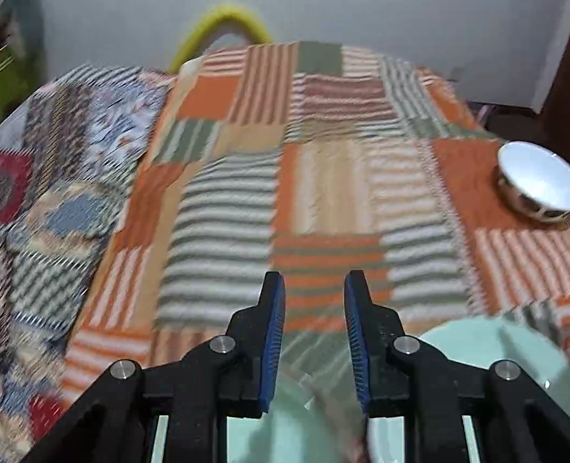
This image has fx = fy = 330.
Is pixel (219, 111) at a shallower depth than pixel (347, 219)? No.
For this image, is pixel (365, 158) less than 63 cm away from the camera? Yes.
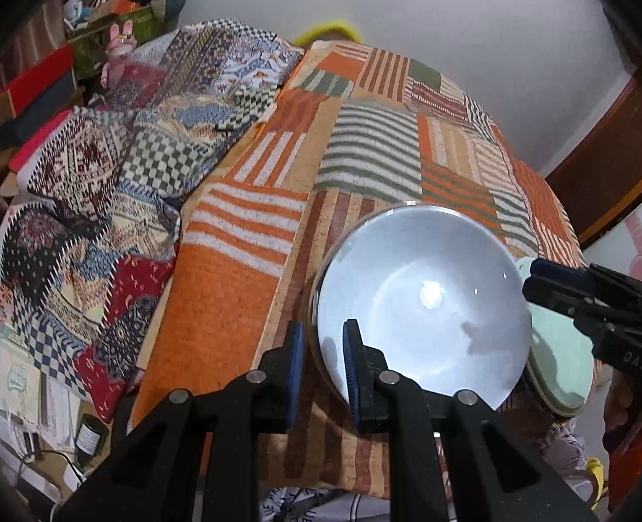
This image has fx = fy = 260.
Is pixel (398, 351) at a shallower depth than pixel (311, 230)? Yes.
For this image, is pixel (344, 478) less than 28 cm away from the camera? Yes.
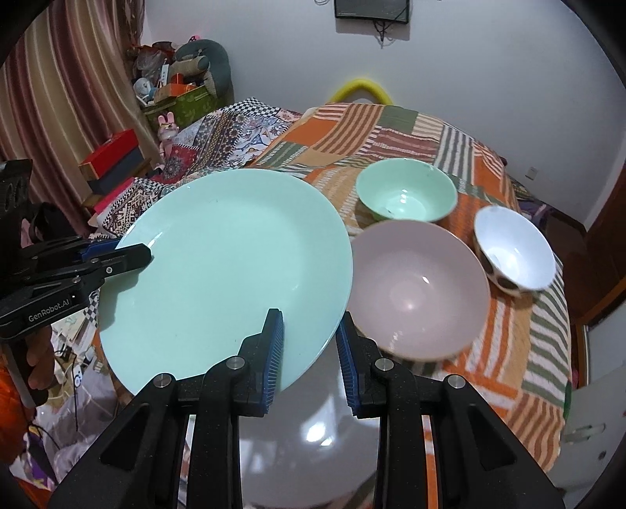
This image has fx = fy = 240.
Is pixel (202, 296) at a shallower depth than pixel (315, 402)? Yes.
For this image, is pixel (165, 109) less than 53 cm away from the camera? No.
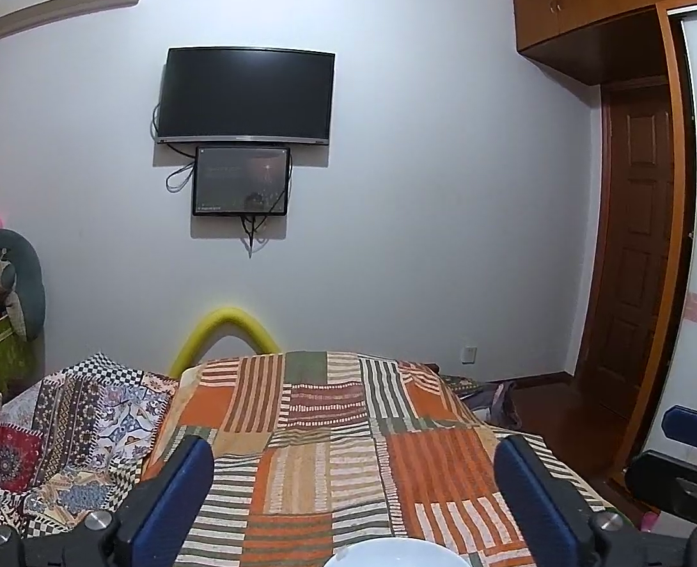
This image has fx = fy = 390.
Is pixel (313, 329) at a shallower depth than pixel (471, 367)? Yes.
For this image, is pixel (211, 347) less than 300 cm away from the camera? Yes.
